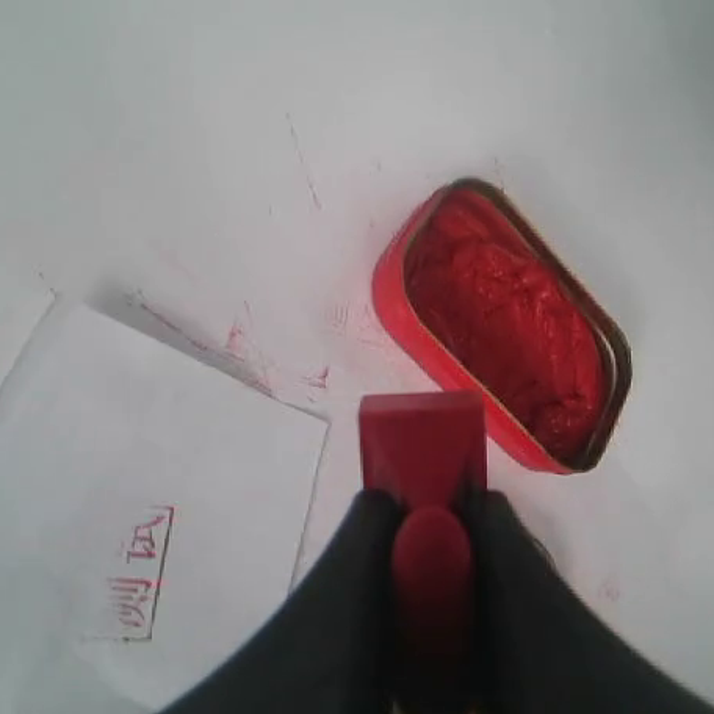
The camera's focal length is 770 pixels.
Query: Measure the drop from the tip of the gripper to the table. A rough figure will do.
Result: ~15 centimetres
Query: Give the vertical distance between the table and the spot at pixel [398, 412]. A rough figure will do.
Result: ~15 centimetres
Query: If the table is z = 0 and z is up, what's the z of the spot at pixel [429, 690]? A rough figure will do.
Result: ~16 centimetres
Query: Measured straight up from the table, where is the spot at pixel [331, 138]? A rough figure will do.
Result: ~0 centimetres
